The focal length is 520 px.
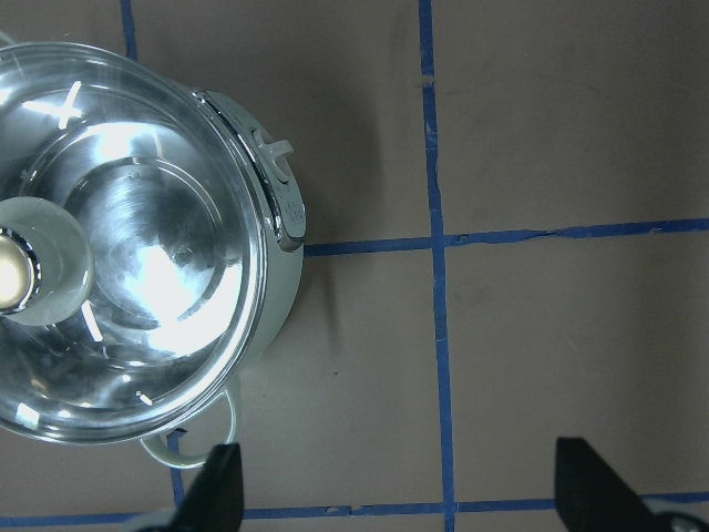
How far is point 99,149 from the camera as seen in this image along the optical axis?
367 millimetres

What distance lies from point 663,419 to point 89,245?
0.458 m

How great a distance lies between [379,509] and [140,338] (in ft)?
0.841

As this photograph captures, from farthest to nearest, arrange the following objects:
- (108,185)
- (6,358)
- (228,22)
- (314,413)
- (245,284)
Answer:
(314,413) > (228,22) > (108,185) > (6,358) > (245,284)

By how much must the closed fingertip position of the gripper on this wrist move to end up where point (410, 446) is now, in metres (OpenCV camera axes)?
(0.035, 0.101, 0.293)

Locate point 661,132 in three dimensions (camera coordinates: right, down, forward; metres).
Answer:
(0.243, -0.107, 0.410)

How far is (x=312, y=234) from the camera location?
1.428 feet

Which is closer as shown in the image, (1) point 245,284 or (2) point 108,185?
(1) point 245,284

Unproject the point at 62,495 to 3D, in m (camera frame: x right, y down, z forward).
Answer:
(-0.275, 0.215, 0.479)

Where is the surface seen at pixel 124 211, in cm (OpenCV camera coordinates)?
(-17.5, -4.1, 38.8)

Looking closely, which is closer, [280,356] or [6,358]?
[6,358]

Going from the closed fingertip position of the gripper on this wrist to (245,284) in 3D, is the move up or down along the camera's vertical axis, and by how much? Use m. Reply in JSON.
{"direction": "up", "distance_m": 0.047}

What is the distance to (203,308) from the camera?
38.4cm

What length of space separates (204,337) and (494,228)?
244 mm

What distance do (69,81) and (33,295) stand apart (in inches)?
5.45

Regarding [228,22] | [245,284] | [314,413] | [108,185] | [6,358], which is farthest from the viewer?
[314,413]

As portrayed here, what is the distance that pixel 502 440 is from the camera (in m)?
0.448

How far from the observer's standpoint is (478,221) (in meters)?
0.426

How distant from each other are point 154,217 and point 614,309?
377mm

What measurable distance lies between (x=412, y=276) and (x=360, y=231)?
5.8cm

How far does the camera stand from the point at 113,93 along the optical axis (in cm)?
31.4

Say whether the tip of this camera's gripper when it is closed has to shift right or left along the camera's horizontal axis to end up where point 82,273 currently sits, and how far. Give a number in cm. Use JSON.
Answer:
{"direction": "left", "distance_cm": 15.7}

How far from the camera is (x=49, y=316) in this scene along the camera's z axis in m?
0.274

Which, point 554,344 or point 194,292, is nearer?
point 194,292

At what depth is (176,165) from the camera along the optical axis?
1.209 ft

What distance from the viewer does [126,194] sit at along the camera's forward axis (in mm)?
385

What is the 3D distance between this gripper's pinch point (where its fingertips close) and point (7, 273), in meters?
0.208
